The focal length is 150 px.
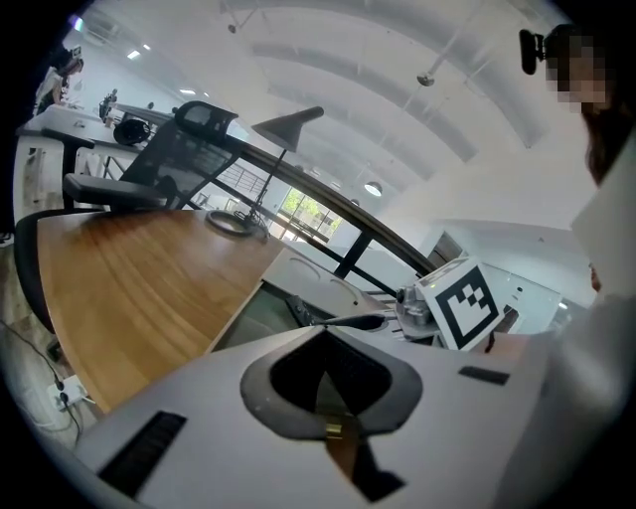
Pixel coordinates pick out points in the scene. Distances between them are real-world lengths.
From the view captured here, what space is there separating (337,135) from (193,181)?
4.626 meters

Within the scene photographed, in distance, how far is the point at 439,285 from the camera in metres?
0.098

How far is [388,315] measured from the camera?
165mm

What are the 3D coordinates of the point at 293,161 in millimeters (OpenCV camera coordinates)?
(-1156, -4125, 5966)

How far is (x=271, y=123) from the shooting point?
0.299 meters

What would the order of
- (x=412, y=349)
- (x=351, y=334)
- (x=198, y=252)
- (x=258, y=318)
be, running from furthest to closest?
1. (x=198, y=252)
2. (x=258, y=318)
3. (x=351, y=334)
4. (x=412, y=349)

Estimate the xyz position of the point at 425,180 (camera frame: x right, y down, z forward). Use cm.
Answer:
(284.2, -199.3, 329.2)

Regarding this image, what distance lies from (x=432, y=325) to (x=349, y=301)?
0.219 m

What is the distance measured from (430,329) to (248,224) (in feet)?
1.686

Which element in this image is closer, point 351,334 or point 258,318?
point 351,334

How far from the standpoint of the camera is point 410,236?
319.5 cm

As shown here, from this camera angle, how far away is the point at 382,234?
2.003 ft

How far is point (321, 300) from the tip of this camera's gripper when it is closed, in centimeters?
13.9

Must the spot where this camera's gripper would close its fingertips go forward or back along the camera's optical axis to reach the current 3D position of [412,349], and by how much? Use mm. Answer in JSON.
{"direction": "back", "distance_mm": 45}

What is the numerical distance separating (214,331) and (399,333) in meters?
0.188

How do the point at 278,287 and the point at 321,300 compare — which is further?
the point at 321,300

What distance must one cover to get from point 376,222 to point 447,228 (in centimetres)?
321.3

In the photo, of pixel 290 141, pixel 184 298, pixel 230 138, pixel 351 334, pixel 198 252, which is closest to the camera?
pixel 351 334

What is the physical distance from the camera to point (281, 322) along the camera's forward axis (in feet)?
0.682

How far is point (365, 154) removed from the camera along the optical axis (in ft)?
12.498

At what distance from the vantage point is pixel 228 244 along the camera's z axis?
31.2 cm

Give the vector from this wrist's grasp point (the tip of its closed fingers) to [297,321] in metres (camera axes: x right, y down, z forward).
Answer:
(-0.032, 0.018, 0.041)

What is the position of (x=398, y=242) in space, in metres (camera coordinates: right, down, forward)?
(0.349, -0.055, 0.616)

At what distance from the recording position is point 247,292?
8.75 inches

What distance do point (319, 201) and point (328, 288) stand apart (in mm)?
417

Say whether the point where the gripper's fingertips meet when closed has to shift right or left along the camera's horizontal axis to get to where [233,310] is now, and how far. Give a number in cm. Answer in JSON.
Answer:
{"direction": "left", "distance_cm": 12.2}

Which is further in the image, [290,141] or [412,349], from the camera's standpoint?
[290,141]
